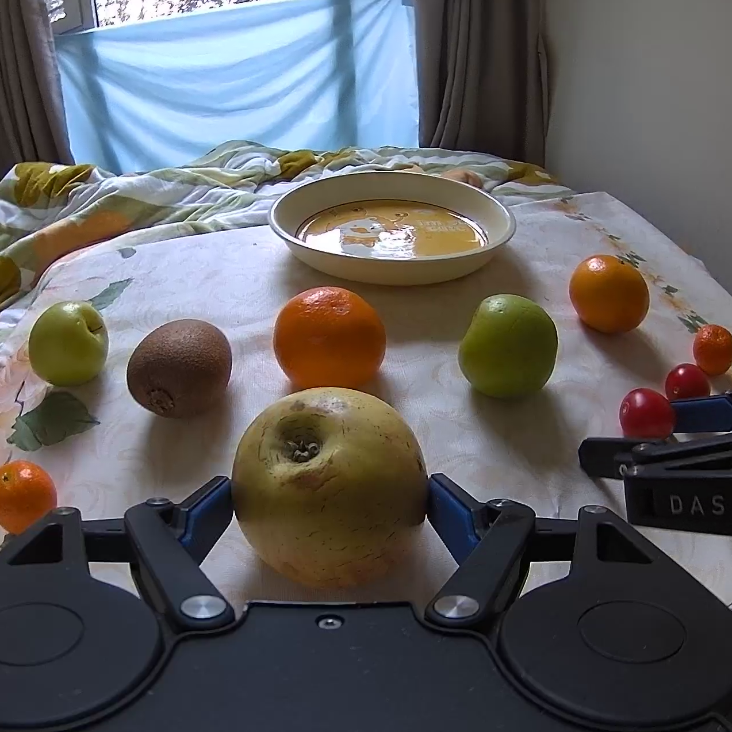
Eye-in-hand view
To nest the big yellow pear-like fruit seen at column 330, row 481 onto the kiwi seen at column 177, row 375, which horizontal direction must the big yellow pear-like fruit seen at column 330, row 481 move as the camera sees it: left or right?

Left

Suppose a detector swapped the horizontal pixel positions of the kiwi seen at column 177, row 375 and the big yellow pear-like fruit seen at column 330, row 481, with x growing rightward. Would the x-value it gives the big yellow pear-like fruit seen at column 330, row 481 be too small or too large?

Too small

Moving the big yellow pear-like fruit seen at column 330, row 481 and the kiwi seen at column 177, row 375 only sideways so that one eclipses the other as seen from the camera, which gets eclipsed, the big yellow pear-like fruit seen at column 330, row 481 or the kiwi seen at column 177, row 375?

The kiwi

